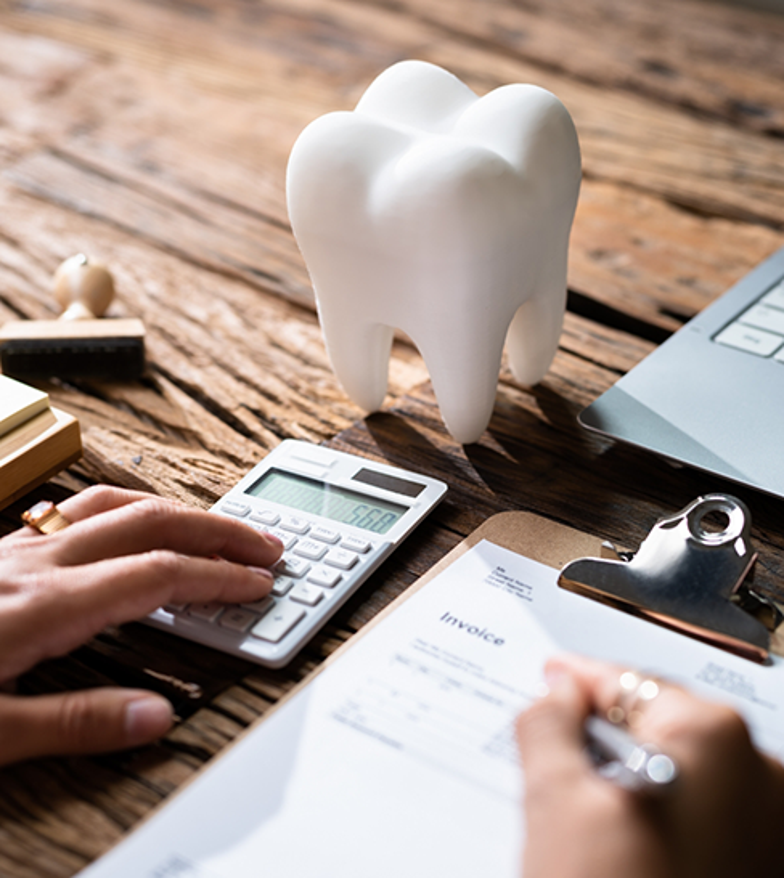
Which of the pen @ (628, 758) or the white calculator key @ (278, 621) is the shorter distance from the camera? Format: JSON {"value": "pen"}
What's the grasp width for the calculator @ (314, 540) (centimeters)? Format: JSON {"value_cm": 6.3}
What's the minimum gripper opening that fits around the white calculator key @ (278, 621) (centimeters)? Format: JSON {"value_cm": 1.1}
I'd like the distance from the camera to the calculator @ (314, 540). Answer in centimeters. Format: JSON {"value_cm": 56.4}
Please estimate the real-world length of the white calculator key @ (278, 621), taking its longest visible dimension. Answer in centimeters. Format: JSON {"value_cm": 2.0}
